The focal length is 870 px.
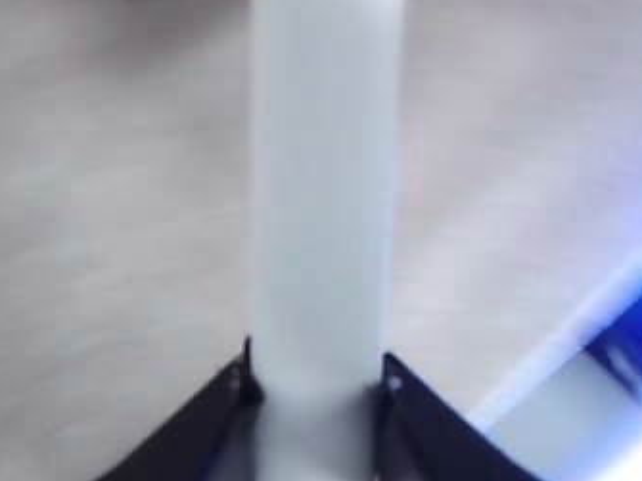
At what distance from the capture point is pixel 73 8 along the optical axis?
23.4cm

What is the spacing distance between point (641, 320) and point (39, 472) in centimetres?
19.0

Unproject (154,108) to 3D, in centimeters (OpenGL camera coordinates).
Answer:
(-4.6, 3.7, -24.0)

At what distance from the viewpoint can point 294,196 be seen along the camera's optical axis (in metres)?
0.108

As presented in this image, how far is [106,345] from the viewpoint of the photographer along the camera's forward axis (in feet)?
0.866

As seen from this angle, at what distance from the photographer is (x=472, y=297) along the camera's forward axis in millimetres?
249

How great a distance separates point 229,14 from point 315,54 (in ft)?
0.443

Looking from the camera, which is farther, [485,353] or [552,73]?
[485,353]

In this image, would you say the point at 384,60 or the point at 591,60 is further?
the point at 591,60

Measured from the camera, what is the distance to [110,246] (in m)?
0.254

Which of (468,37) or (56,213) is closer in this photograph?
(468,37)

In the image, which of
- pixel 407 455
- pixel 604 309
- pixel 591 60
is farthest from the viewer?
pixel 604 309

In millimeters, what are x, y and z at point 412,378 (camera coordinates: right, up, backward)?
(13, -19, -122)

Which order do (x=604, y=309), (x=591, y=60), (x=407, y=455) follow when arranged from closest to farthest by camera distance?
(x=407, y=455) < (x=591, y=60) < (x=604, y=309)

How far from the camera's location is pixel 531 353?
0.252 meters

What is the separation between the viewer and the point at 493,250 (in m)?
0.244

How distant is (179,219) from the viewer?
0.249 m

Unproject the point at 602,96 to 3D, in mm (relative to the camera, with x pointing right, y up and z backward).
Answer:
(74, 38, -228)

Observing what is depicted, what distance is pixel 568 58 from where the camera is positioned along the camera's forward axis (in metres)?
0.225

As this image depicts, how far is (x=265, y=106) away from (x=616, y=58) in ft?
0.483

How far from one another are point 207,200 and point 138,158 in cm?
2.3

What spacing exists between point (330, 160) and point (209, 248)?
14.9 cm

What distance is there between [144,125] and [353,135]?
0.147 m
